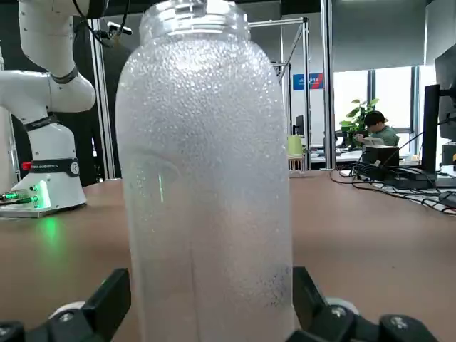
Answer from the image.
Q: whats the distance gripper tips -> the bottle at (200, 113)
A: About 89 millimetres straight-line.
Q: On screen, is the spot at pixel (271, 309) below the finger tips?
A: Yes.
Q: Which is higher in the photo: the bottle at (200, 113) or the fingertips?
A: In the photo, the bottle at (200, 113) appears higher than the fingertips.
